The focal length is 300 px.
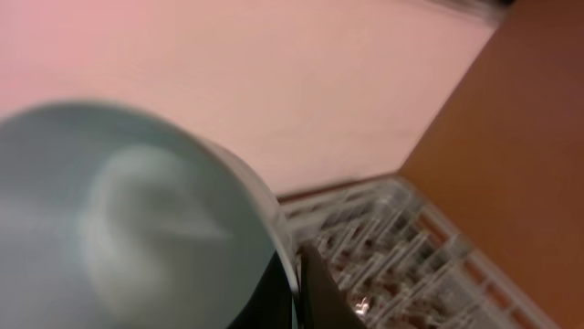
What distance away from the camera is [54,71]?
243 mm

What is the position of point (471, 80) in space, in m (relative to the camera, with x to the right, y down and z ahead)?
(0.343, -0.155, 0.553)

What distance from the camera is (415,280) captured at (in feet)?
1.53

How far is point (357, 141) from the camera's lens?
1.782 feet

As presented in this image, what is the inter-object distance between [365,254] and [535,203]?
0.30 meters

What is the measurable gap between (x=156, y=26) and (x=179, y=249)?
0.21 m

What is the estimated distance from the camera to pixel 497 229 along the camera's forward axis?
543mm

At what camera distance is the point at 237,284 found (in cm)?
12.4

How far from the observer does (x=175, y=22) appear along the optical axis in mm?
264

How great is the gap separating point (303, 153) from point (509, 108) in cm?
36.6

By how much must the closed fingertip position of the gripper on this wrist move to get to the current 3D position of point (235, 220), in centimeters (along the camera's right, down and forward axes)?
(-2.2, -1.1, 2.8)

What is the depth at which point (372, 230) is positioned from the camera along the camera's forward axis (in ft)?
1.68

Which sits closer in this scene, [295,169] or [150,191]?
[150,191]

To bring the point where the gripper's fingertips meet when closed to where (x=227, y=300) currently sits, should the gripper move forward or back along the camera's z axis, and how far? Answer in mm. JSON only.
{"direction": "forward", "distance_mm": 31}

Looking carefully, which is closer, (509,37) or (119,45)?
(119,45)

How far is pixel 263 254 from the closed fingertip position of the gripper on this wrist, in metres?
0.03

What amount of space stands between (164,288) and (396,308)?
15.42 inches

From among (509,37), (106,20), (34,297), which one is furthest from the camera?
(509,37)

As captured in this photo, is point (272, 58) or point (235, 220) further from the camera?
point (272, 58)

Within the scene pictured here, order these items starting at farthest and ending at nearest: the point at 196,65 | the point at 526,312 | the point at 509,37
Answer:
the point at 509,37, the point at 526,312, the point at 196,65

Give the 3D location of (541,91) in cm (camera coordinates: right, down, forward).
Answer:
(40.2, -11.4, 46.7)

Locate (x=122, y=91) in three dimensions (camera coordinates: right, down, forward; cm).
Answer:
(-15.8, -6.8, 28.0)

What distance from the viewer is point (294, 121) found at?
0.42 m

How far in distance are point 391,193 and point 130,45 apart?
1.462 feet

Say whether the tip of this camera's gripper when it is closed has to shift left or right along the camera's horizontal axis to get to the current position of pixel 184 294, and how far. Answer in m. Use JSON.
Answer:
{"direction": "left", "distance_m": 0.046}

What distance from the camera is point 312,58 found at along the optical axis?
368mm
